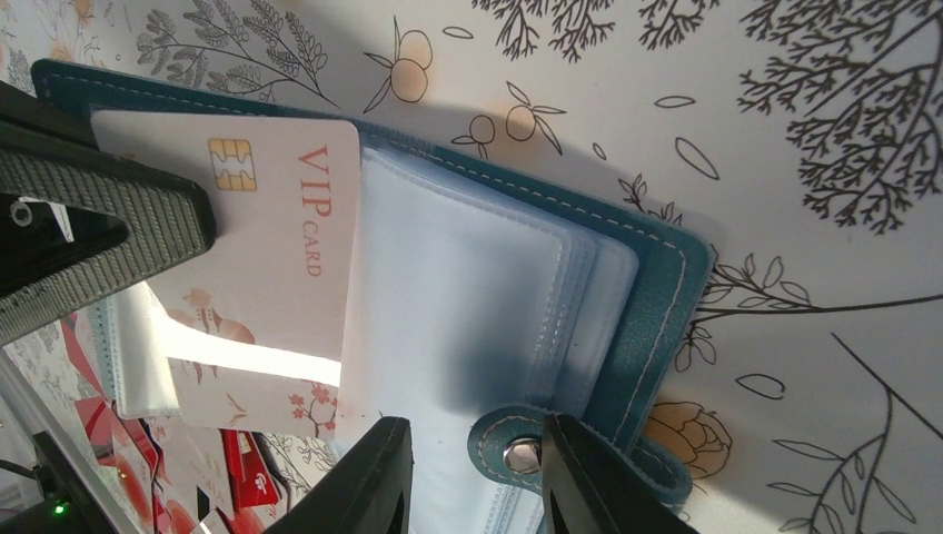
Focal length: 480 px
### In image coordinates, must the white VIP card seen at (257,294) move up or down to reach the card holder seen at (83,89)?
up

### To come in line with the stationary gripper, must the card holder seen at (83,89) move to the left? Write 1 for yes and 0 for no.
0

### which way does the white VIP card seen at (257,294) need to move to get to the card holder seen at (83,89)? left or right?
left

